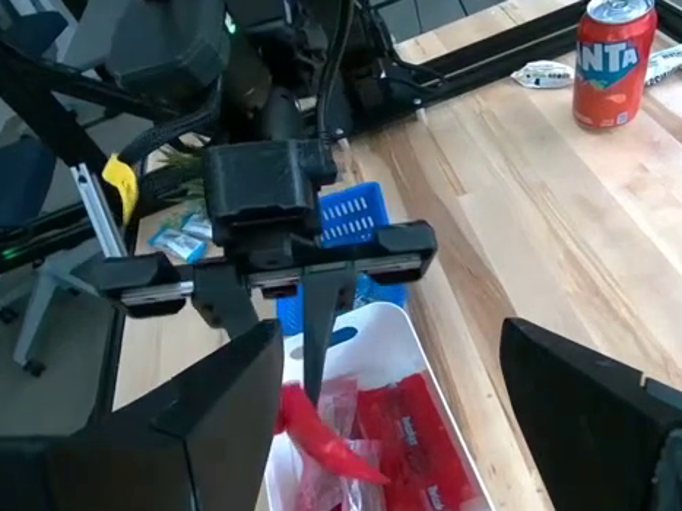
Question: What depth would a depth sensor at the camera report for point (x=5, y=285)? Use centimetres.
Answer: 211.2 centimeters.

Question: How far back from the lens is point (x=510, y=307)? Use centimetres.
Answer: 41.2 centimeters.

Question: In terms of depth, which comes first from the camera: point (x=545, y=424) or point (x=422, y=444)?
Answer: Point (x=545, y=424).

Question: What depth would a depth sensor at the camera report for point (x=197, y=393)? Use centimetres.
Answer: 7.0 centimeters.

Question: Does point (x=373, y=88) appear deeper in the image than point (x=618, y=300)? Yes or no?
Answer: Yes.

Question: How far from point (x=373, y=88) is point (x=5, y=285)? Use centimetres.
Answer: 217.2 centimeters.

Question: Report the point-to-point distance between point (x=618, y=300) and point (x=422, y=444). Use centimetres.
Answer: 20.3 centimeters.

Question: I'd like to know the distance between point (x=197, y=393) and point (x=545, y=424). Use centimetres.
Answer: 6.1 centimeters.

